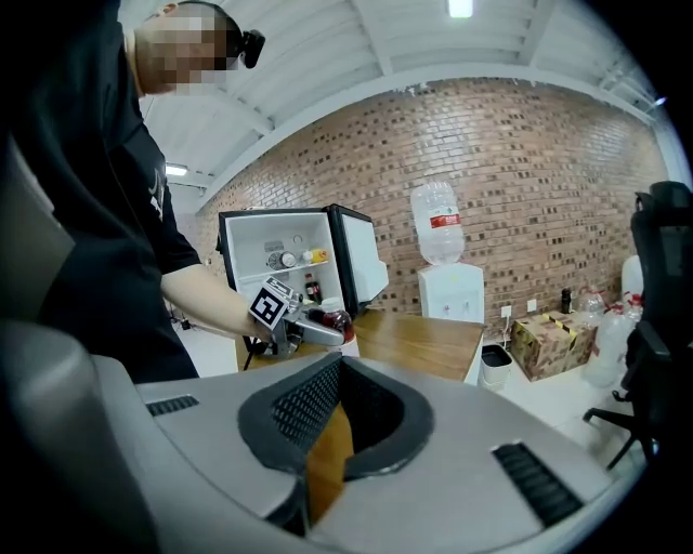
The depth of the spot at (374, 122) is 115.2 cm.
Between the spot at (457, 367) and the spot at (479, 250), the one lying at greater depth is the spot at (479, 250).
The photo places the spot at (492, 285) at a depth of 100.8 cm.
Between the spot at (427, 248) and the spot at (393, 143), the one that lies farther from the camera is the spot at (393, 143).
